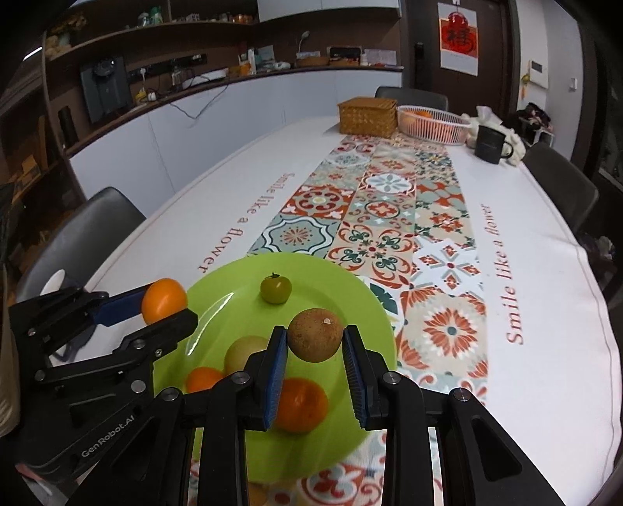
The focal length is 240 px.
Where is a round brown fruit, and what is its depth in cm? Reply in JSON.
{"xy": [314, 334], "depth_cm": 10.3}
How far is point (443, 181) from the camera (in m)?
0.40
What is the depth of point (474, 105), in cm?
133.7
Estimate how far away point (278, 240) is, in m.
0.31
